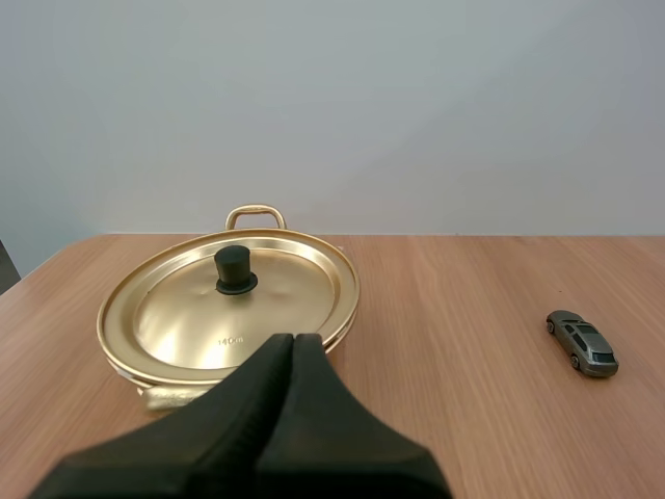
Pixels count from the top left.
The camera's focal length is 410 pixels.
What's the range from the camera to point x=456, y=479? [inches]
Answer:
Approx. 9.2 in.
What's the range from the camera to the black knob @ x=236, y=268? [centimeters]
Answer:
Approx. 25.6 cm.
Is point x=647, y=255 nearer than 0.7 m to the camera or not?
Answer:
Yes.
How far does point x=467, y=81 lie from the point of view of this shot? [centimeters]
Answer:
Approx. 41.2 cm.
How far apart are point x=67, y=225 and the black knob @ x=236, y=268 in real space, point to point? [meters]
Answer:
Approx. 0.384 m.
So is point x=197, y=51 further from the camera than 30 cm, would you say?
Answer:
Yes.
